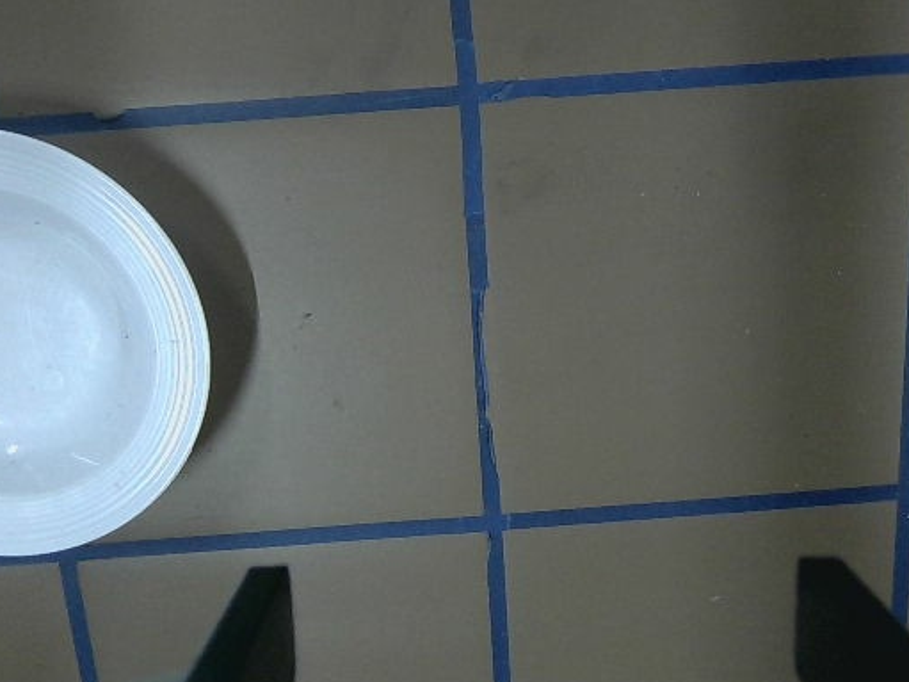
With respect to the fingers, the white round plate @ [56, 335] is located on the left.
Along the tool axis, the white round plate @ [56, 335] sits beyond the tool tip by 0.275 metres.
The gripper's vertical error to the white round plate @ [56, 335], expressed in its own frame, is 0.004 metres up.
